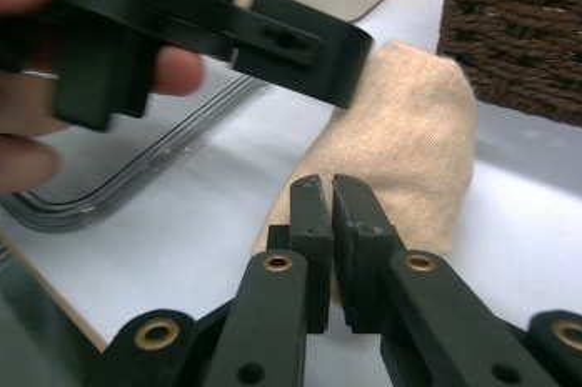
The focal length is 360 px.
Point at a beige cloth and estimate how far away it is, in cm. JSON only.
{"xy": [396, 142], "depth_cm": 10.4}
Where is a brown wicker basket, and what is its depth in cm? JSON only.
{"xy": [549, 44], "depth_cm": 14.3}
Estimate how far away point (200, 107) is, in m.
0.197
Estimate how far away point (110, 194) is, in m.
0.158
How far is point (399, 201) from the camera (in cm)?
9.4
